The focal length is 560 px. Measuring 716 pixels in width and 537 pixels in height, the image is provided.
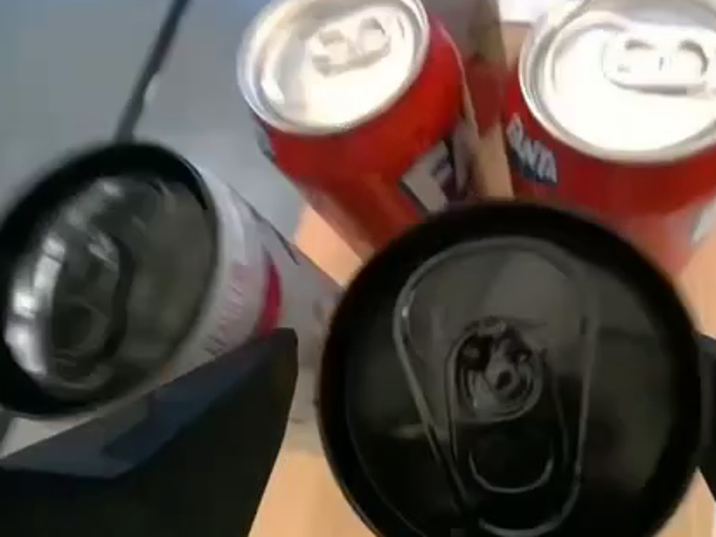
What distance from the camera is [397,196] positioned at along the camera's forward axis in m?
0.17

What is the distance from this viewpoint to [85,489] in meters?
0.06

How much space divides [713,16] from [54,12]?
2.53m

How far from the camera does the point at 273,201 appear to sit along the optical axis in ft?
5.02

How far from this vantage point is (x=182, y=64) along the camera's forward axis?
183.9cm

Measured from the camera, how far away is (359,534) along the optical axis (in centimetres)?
22.2

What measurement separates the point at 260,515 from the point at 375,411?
0.18 metres

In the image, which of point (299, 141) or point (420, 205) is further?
point (420, 205)

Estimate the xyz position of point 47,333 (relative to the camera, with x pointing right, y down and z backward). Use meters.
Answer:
(-0.056, 0.012, -0.107)

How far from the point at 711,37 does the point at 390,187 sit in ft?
0.29

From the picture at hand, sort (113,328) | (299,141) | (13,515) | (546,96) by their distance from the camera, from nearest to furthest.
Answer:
(13,515) → (113,328) → (546,96) → (299,141)

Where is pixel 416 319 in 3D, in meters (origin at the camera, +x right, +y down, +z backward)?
(0.009, 0.008, -0.086)

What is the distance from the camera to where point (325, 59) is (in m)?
0.15

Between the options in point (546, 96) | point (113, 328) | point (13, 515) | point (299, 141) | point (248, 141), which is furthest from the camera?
point (248, 141)

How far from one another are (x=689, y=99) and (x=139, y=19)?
86.78 inches

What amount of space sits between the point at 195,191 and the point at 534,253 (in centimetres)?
6.3

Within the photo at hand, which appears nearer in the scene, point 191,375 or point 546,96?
point 191,375

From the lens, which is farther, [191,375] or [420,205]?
[420,205]

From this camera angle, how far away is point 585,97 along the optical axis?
12.4 cm

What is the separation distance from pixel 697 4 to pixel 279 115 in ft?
0.35

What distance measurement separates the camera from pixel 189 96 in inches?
70.06

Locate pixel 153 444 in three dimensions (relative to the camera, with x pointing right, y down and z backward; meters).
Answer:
(-0.024, 0.021, -0.068)

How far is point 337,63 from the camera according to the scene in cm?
14.9
